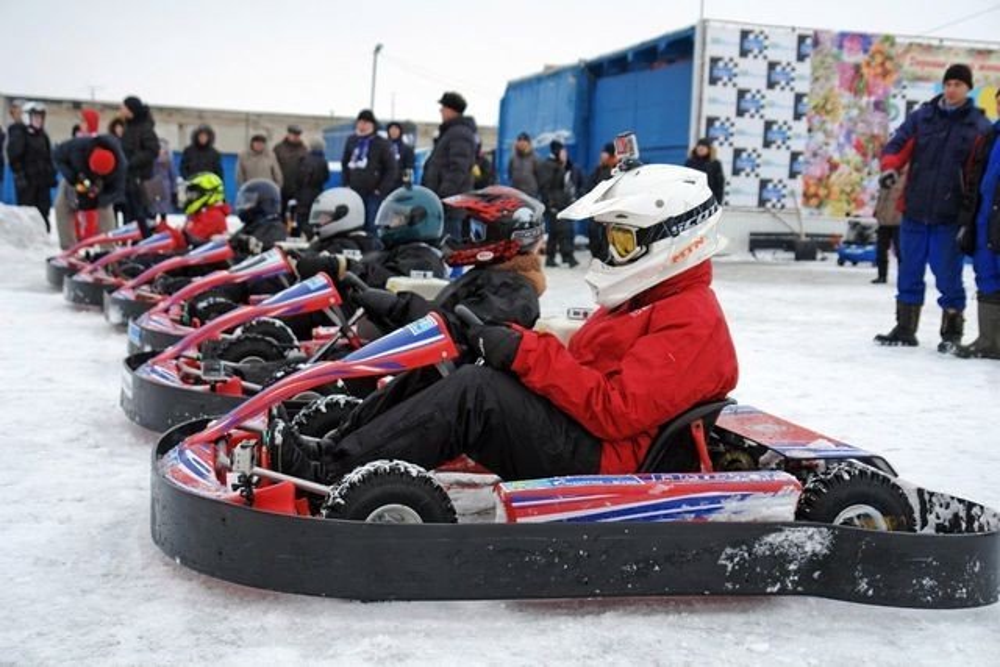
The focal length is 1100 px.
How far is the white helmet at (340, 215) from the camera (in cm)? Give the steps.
Opposite edges: (309, 213), (365, 213)
Real size ≈ 30.0 cm
Size in the image = 365 − 309 = 56 px
Depth = focal length × real size / size in the image = 1100 × 30.0 / 56 = 589.3 cm
